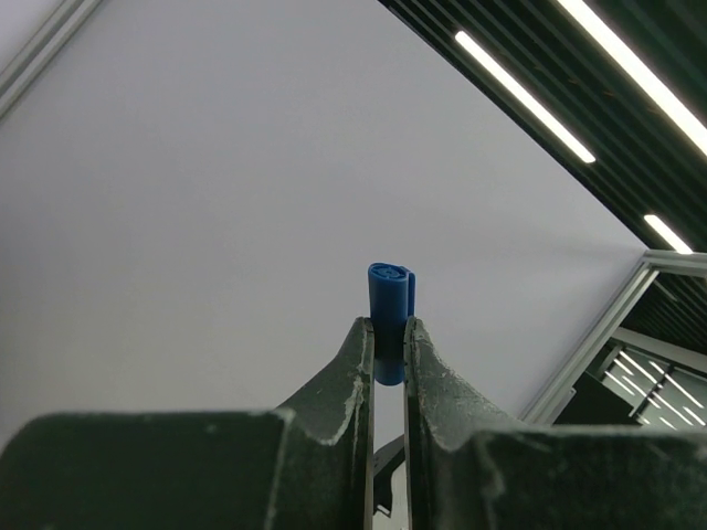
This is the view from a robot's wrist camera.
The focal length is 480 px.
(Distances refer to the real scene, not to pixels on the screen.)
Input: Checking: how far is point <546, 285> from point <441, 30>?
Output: The distance of point <546, 285> from point <441, 30> is about 106.3 in.
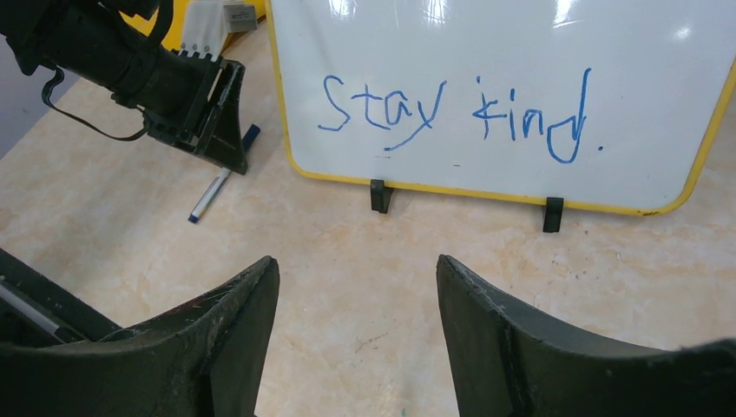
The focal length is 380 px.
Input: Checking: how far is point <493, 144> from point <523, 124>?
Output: The distance of point <493, 144> from point <523, 124> is about 1.1 in.
